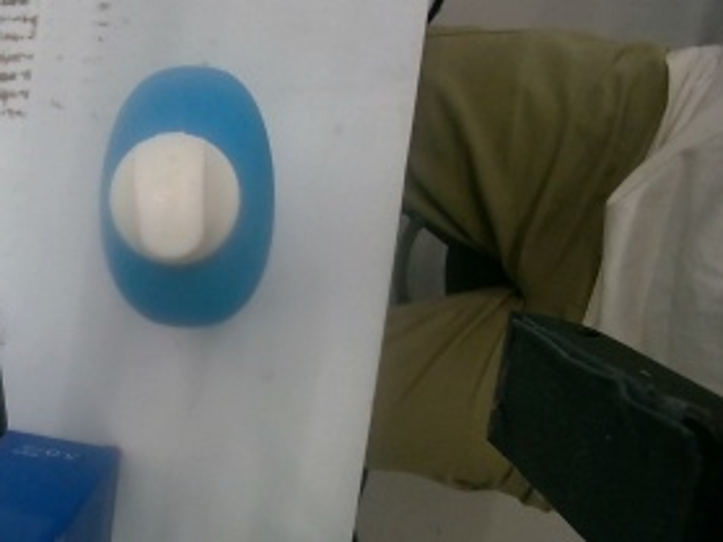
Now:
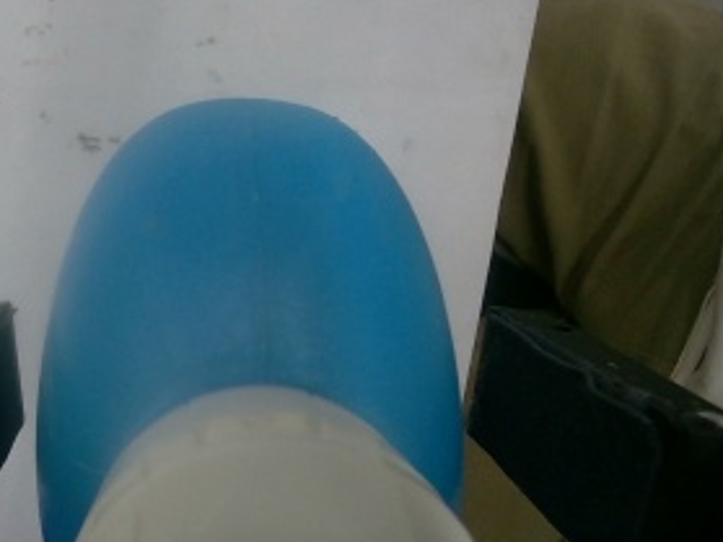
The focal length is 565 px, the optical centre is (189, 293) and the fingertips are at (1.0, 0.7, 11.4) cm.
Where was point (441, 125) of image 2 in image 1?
[361, 115]
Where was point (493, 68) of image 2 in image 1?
[396, 77]
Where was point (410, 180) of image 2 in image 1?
[341, 152]
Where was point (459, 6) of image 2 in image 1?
[371, 36]
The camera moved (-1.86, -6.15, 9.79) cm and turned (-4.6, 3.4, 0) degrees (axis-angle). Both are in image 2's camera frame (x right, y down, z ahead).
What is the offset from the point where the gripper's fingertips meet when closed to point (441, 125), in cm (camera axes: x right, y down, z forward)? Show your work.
Match in image 1: (361, 115)
Lens distortion: small
With the camera's turn undone = (361, 115) rotated by (4.6, -3.4, 0) degrees = (329, 67)
Shift in x = 329 - 441 = -112 px
Pixels from centre = 329 - 189 = 140 px
Depth = (focal length * move right - pixels from centre * move ahead) / shift = (565 * (-1.86) - 140 * 9.79) / (-112) = (-1050.9 - 1370.6) / (-112) = -2421.5 / (-112) = 21.6 cm
Right of the camera = (x - centre x) * depth / focal length = (441 - 189) * 21.6 / 565 = 9.6 cm
Down from the camera = (y - centre y) * depth / focal length = (125 - 293) * 21.6 / 565 = -6.4 cm
From the fingertips = (right, down, depth) - fingertips = (9.6, -6.4, 21.6) - (1.0, 0.7, 11.4) = (8.6, -7.1, 10.2) cm
Between the fingers? no
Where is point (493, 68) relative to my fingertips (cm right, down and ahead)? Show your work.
Match in image 1: (396, 77)
Lens distortion: small
With the camera's turn undone = (396, 77) rotated by (4.6, -3.4, 0) degrees = (365, 28)
Shift in x = 365 - 493 = -128 px
Pixels from centre = 365 - 189 = 176 px
Depth = (focal length * move right - pixels from centre * move ahead) / shift = (565 * (-1.86) - 176 * 9.79) / (-128) = (-1050.9 - 1723.04) / (-128) = -2773.94 / (-128) = 21.7 cm
Right of the camera = (x - centre x) * depth / focal length = (493 - 189) * 21.7 / 565 = 11.7 cm
Down from the camera = (y - centre y) * depth / focal length = (68 - 293) * 21.7 / 565 = -8.6 cm
From the fingertips = (right, down, depth) - fingertips = (11.7, -8.6, 21.7) - (1.0, 0.7, 11.4) = (10.7, -9.3, 10.3) cm
Between the fingers? no
